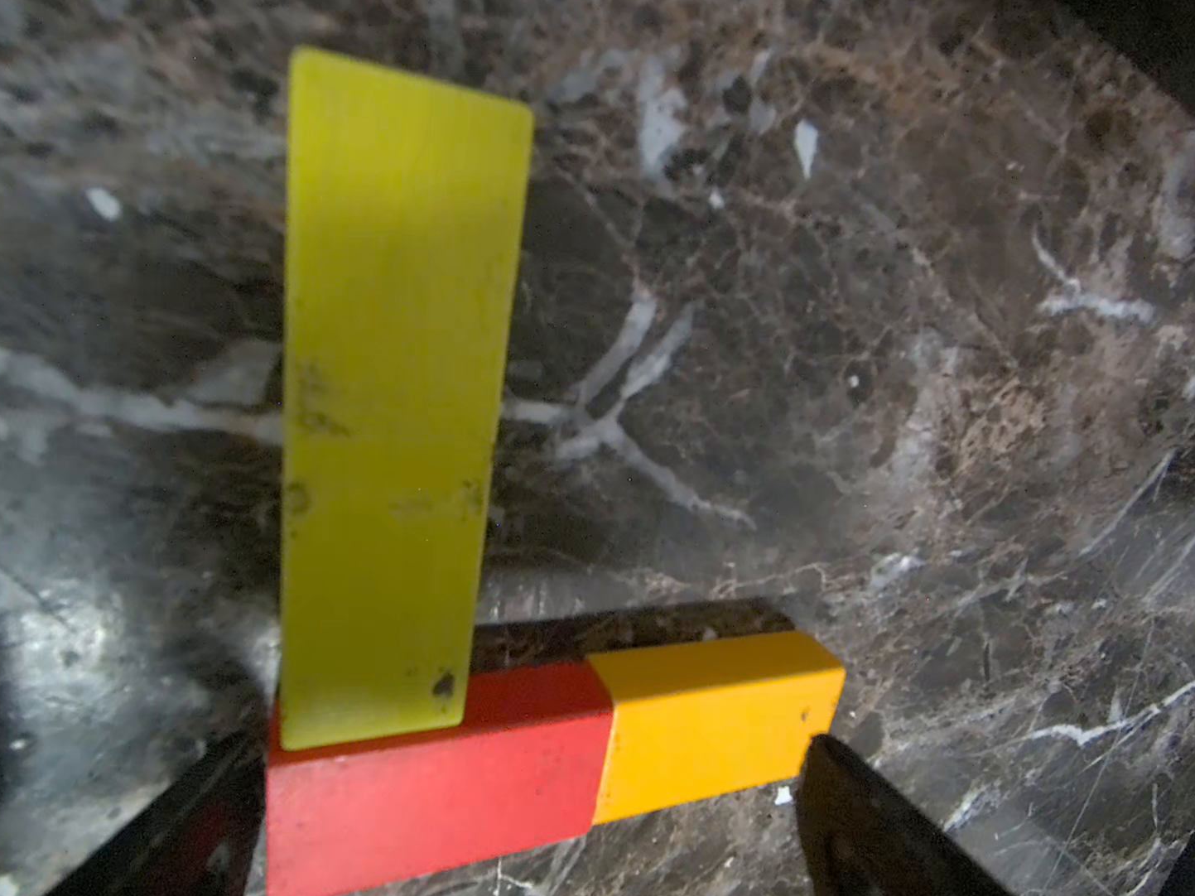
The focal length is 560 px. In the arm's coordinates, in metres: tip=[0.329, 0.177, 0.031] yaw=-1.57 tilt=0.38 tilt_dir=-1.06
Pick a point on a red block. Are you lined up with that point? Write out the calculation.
Red block: at (428, 782)
Going straight down, the gripper lands at: (516, 722)
Error right in the picture ~ -0.017 m
Error up in the picture ~ -0.007 m
Picture right, in the arm's axes = (cos(yaw), sin(yaw)) = (cos(-1.57), sin(-1.57)) = (0.001, -1.000)
Picture up, in the arm's axes = (-sin(yaw), cos(yaw)) = (1.000, 0.001)
Move = error right * picture right + error up * picture up = -0.017 * (0.001, -1.000) + (-0.007) * (1.000, 0.001) = (-0.007, 0.017) m
Target = tip + move = (0.329, 0.177) + (-0.007, 0.017) = (0.322, 0.194) m
Distance to move = sqrt((-0.007)**2 + 0.017**2) = 0.018 m
Lined up (within 0.02 m)? 0.018 < 0.02, so yes
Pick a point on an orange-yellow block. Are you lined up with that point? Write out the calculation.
Orange-yellow block: at (712, 724)
Going straight down, the gripper lands at: (516, 722)
Error right in the picture ~ 0.044 m
Error up in the picture ~ -0.013 m
Picture right, in the arm's axes = (cos(yaw), sin(yaw)) = (cos(-1.57), sin(-1.57)) = (0.001, -1.000)
Picture up, in the arm's axes = (-sin(yaw), cos(yaw)) = (1.000, 0.001)
Move = error right * picture right + error up * picture up = 0.044 * (0.001, -1.000) + (-0.013) * (1.000, 0.001) = (-0.013, -0.044) m
Target = tip + move = (0.329, 0.177) + (-0.013, -0.044) = (0.316, 0.133) m
Distance to move = sqrt((-0.013)**2 + (-0.044)**2) = 0.046 m
Lined up (within 0.02 m)? 0.046 >= 0.02, so no
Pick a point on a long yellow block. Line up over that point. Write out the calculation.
Long yellow block: at (393, 378)
Going straight down, the gripper lands at: (516, 722)
Error right in the picture ~ -0.019 m
Error up in the picture ~ 0.061 m
Picture right, in the arm's axes = (cos(yaw), sin(yaw)) = (cos(-1.57), sin(-1.57)) = (0.001, -1.000)
Picture up, in the arm's axes = (-sin(yaw), cos(yaw)) = (1.000, 0.001)
Move = error right * picture right + error up * picture up = -0.019 * (0.001, -1.000) + 0.061 * (1.000, 0.001) = (0.061, 0.019) m
Target = tip + move = (0.329, 0.177) + (0.061, 0.019) = (0.390, 0.196) m
Distance to move = sqrt(0.061**2 + 0.019**2) = 0.064 m
Lined up already (within 0.02 m)? 0.064 >= 0.02, so no
